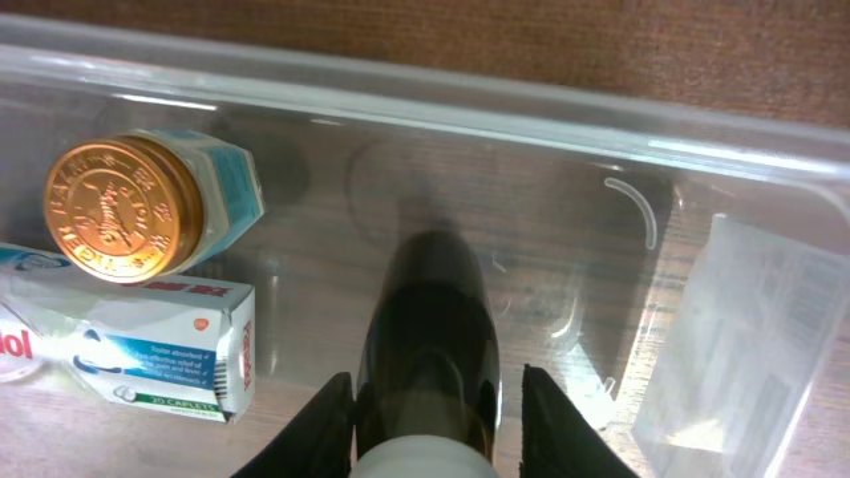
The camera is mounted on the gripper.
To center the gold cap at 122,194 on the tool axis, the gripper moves 7.7 centimetres to the left and 3.5 centimetres up.
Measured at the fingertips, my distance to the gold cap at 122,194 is 9.1 centimetres.
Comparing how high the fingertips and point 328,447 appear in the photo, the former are higher.
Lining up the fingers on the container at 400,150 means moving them 0.8 centimetres to the left and 3.5 centimetres up.
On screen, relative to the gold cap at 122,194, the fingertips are lower.
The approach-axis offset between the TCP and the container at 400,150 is 8.4 centimetres.
